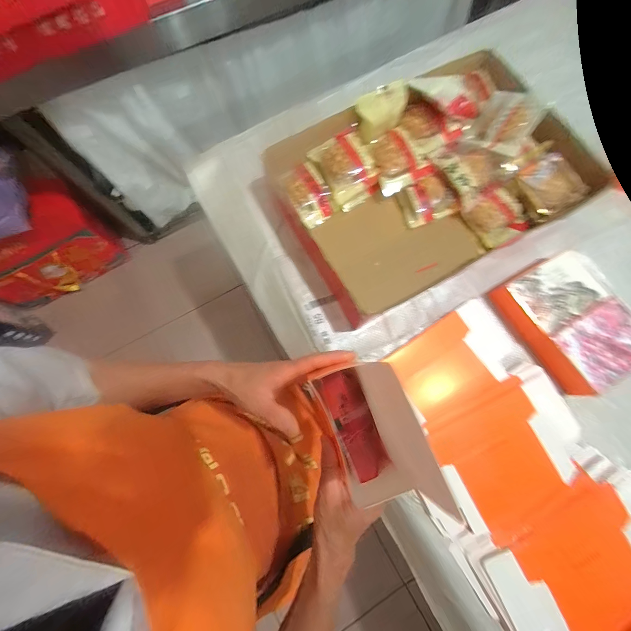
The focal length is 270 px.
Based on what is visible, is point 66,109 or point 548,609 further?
point 66,109

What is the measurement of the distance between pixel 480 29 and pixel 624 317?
0.706 metres

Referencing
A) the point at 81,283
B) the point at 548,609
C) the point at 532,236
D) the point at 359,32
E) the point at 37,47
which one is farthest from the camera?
the point at 81,283

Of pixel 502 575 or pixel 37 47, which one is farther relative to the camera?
pixel 37 47

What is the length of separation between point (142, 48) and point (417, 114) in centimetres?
69.0

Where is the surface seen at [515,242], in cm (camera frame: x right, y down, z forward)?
(36.6, -13.4, 49.9)

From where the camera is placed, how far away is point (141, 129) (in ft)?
2.705

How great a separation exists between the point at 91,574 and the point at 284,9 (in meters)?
1.141

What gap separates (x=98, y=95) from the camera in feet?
2.283

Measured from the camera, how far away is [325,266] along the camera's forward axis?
471 mm

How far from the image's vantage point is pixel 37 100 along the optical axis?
64.6 centimetres

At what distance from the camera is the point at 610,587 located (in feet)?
1.136

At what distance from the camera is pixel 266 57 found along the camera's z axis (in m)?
0.831

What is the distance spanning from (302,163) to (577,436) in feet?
2.069

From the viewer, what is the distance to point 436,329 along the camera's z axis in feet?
1.467

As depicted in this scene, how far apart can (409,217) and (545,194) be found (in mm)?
230

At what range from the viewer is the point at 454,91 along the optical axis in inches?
18.45

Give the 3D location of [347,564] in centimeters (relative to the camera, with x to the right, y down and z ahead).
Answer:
(3.1, 23.8, 26.1)

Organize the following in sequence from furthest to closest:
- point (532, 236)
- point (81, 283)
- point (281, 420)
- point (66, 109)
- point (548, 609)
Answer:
point (81, 283) → point (66, 109) → point (532, 236) → point (548, 609) → point (281, 420)

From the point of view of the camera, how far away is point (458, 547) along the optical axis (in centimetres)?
37.9

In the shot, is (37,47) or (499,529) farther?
(37,47)

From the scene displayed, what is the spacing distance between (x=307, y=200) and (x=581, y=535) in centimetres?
64.1

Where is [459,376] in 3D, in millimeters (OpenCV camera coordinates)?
(226, 96, 429)
